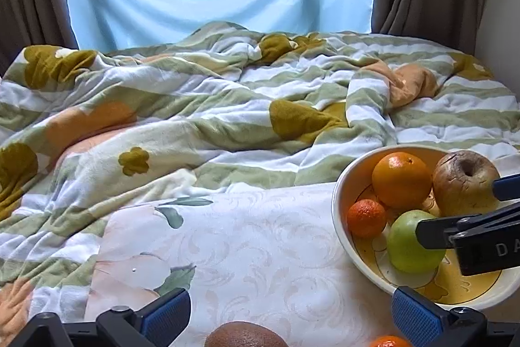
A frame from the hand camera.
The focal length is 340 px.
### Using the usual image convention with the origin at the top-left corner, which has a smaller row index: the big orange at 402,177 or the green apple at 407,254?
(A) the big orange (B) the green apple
(A)

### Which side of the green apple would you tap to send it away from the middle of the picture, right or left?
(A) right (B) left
(B)

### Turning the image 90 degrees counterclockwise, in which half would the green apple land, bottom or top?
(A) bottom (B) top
(B)

